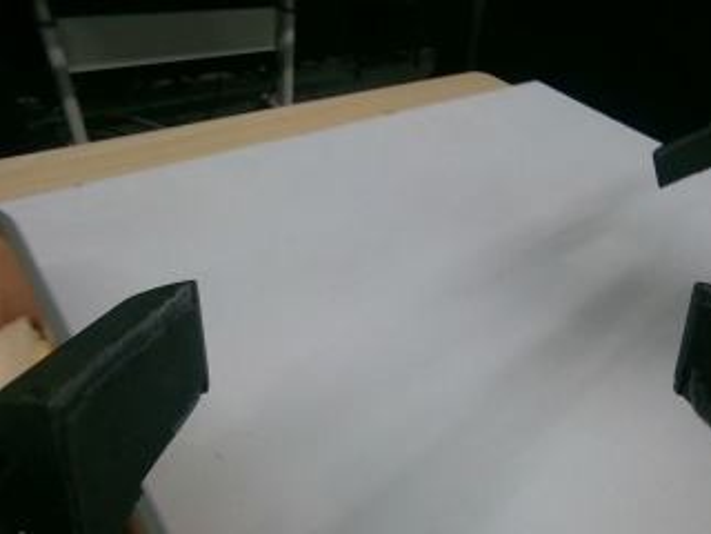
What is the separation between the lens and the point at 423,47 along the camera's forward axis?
2691mm

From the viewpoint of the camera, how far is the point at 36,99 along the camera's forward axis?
1.735 metres

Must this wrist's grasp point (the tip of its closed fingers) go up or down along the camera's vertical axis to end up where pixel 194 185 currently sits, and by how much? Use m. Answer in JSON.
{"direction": "up", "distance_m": 0.073}

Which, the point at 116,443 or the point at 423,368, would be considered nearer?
the point at 116,443

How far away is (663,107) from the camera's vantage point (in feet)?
3.735

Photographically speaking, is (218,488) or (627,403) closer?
(218,488)

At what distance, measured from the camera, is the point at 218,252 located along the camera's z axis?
347 millimetres

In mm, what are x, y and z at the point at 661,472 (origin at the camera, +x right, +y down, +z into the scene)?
(168, 113, 249)

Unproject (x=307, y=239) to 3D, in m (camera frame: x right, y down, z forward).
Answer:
(-0.035, -0.021, 0.367)

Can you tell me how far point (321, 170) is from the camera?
0.440m

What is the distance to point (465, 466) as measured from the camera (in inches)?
9.66

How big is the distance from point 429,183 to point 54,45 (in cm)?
138.8

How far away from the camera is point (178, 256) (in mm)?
341

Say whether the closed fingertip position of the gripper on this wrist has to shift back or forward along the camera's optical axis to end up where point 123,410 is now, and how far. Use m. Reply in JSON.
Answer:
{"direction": "back", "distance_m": 0.045}

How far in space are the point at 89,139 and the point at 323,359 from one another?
5.586ft

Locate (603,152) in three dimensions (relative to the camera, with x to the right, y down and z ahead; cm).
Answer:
(28.6, -13.2, 53.2)

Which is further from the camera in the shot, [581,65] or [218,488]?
[581,65]

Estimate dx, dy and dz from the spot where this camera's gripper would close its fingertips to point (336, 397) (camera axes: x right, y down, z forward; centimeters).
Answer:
(-3.0, 6.5, 15.8)

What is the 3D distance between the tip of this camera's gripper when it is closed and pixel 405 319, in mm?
207

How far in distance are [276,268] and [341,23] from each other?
2338mm

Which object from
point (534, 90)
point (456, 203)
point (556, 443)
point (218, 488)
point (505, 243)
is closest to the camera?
point (218, 488)

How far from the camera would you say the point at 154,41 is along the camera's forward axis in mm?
1580

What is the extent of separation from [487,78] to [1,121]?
1.214 meters

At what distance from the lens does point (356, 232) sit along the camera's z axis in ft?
1.244

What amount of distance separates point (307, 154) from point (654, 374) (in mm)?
337

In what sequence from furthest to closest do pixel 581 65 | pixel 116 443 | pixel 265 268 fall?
1. pixel 581 65
2. pixel 265 268
3. pixel 116 443

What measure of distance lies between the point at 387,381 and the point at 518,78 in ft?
4.715
